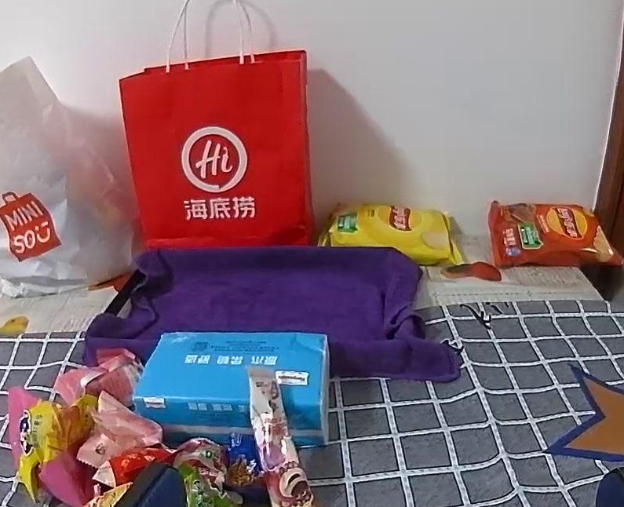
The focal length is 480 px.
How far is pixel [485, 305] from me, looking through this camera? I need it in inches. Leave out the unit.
20.6
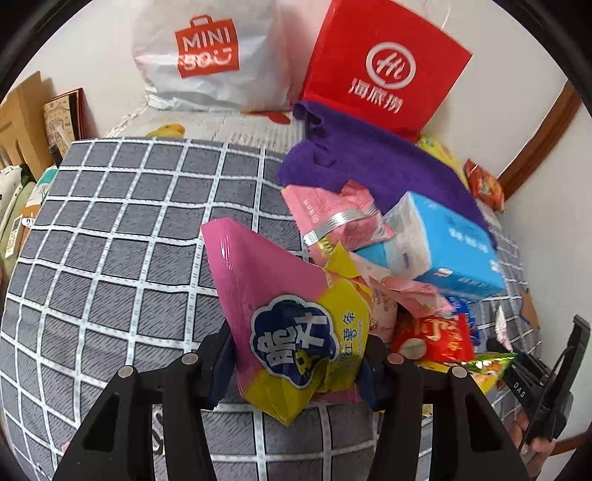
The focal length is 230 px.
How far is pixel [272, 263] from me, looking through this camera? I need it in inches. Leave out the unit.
3.5
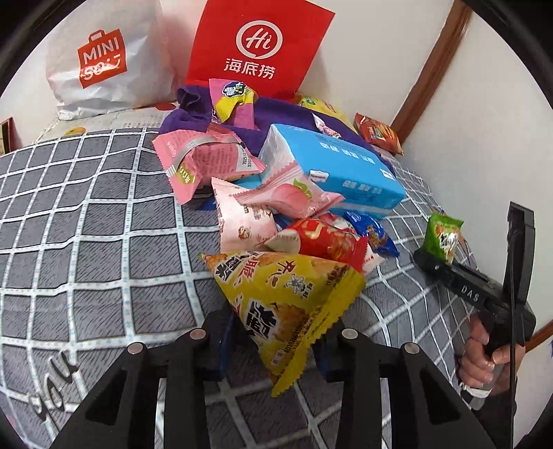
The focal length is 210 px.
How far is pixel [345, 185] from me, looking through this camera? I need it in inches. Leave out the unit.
7.1
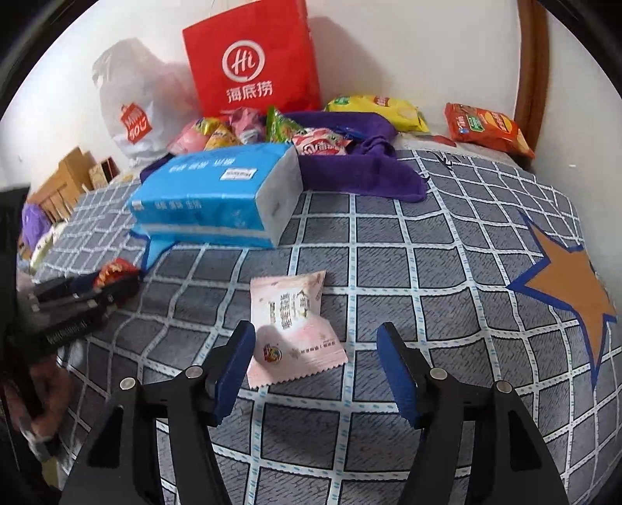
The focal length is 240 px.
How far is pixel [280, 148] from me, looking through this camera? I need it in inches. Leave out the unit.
7.2
